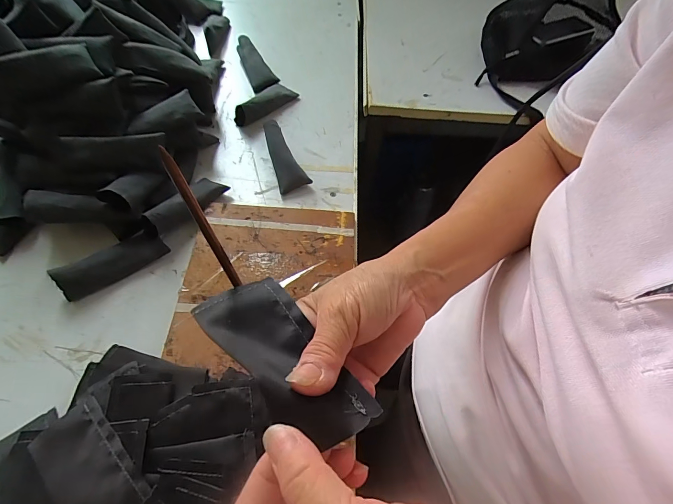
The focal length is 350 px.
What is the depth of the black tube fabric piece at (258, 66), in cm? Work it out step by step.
Edge pixels: (241, 35), (267, 87)
Physical size ≈ 9.4 cm
Size in pixels = sqrt((267 - 241)^2 + (87 - 35)^2) = 58 px
Depth = focal length * physical size / size in pixels = 350 * 9.4 / 58 = 56.7 cm
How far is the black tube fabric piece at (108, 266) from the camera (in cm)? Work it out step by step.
Edge pixels: (57, 287), (164, 243)
Physical size ≈ 12.2 cm
Size in pixels = sqrt((164 - 57)^2 + (287 - 243)^2) = 116 px
Depth = focal length * physical size / size in pixels = 350 * 12.2 / 116 = 36.8 cm
